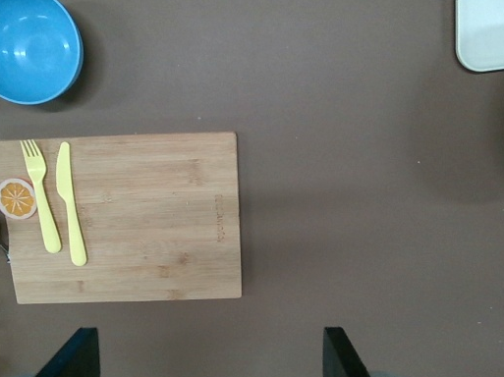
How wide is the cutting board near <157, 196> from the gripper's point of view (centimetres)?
roughly 32.4 cm
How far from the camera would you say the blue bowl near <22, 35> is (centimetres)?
roughly 48.0 cm
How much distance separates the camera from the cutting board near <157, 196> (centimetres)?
roughly 52.5 cm
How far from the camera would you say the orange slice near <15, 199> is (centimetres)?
roughly 52.2 cm
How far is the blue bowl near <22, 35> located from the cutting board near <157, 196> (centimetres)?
roughly 26.7 cm
